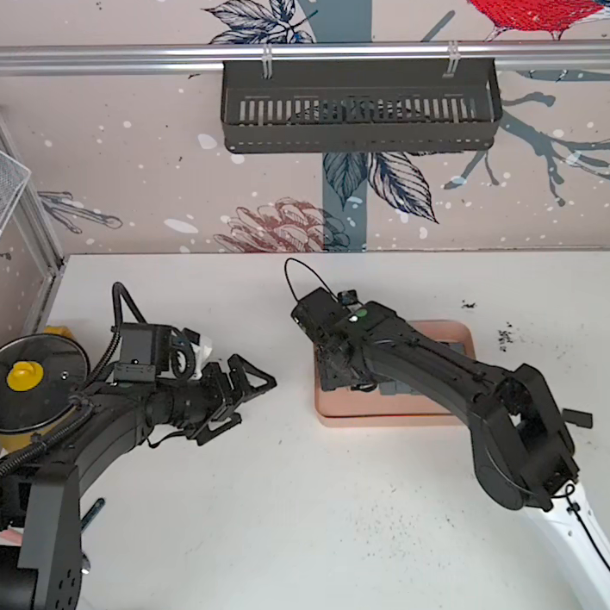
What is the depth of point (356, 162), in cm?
112.4
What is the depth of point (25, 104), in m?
1.014
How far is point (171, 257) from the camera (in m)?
1.249
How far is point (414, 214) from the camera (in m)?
1.223
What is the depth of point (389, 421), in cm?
100.1
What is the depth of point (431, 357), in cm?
70.3
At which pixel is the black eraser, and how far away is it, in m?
(575, 417), 1.002 m
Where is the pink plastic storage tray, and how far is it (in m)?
(359, 407), 1.002 m
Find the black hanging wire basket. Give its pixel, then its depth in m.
(292, 111), 1.076 m
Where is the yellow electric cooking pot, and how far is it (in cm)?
(21, 386), 88.5 cm
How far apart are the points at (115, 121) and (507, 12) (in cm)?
64.6
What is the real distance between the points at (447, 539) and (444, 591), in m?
0.069
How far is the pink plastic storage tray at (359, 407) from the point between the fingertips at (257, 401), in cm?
18.4
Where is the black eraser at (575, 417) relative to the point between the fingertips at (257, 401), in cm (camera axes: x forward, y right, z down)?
9.7, 49.9, 3.9
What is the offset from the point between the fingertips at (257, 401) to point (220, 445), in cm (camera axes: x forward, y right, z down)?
-1.3, -5.2, 6.1
